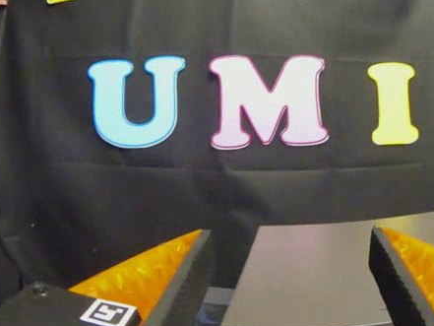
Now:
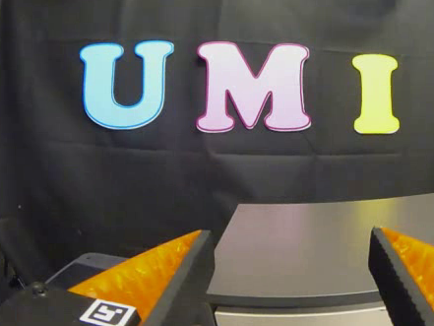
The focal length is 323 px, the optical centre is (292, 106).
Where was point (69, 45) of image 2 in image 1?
[77, 62]
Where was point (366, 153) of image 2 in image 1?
[386, 164]
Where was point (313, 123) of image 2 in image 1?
[330, 136]
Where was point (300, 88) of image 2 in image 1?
[316, 100]
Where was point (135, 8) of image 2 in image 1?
[143, 22]
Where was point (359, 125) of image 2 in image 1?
[378, 136]
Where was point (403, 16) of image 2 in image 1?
[418, 22]
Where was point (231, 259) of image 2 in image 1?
[257, 290]
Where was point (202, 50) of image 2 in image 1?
[214, 65]
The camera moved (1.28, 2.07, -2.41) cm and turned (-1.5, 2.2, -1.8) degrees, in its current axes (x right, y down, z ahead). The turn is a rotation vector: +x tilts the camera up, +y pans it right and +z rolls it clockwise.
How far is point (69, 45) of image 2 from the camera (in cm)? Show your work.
Match in image 1: (77, 62)
Lens distortion: too large to triangulate
Estimated depth ≈ 89.7 cm
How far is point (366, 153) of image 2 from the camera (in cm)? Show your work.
Match in image 1: (386, 164)
Lens distortion: too large to triangulate
Estimated depth ≈ 101.1 cm
